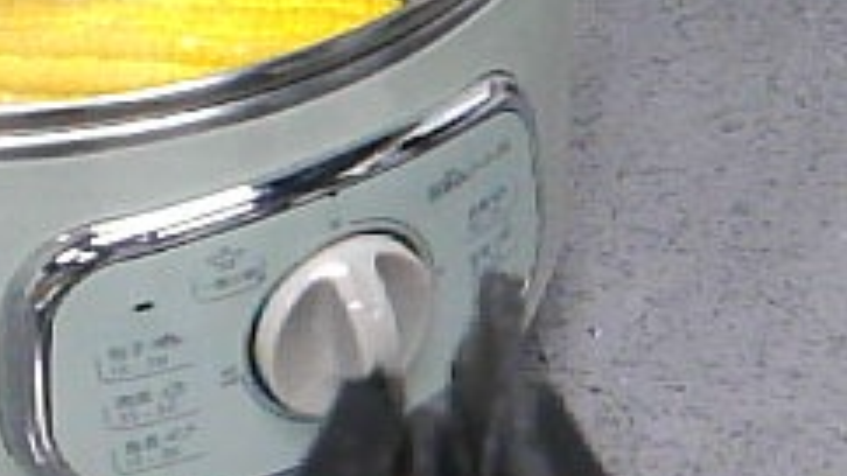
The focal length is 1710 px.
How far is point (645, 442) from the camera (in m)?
0.418
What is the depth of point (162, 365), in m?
0.315
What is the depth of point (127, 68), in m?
0.390
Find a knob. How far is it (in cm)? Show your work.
Location: (348, 313)
Endpoints: (257, 365), (430, 274)
Span in pixels = sqrt((430 - 257)^2 + (365 - 274)^2) = 195 px
Real span: about 3.8 cm
Depth = focal length * real span / span in pixels = 1710 * 3.8 / 195 = 33.3 cm
